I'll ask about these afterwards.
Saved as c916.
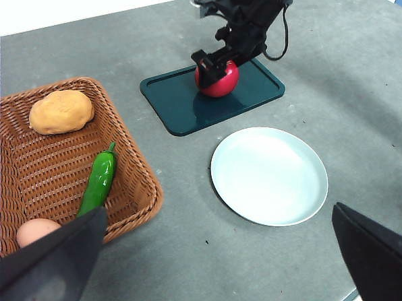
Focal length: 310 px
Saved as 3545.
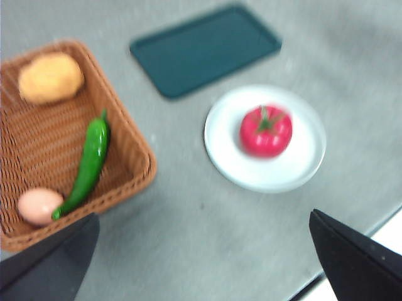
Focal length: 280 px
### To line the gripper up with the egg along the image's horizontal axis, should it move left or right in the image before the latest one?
left

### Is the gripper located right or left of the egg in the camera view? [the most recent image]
right

